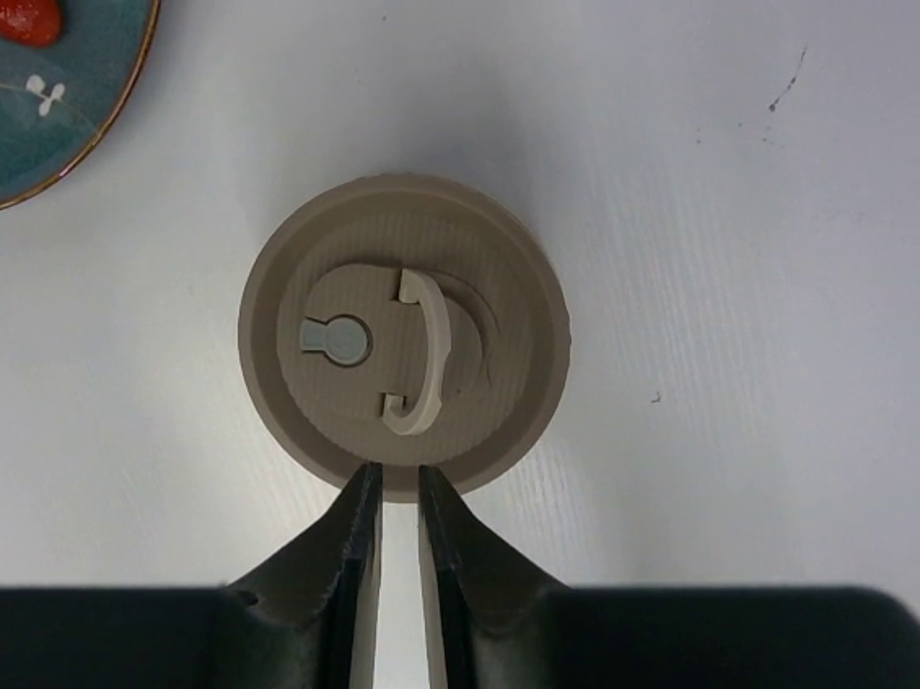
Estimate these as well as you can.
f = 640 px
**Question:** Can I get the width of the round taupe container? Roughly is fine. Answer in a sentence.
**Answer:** In reality, the round taupe container is 4 in wide.

